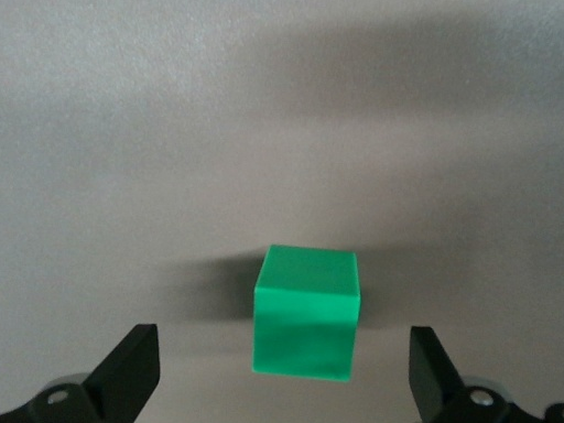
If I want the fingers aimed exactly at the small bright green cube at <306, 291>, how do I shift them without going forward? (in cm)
right by 0.9 cm; up by 3.3 cm
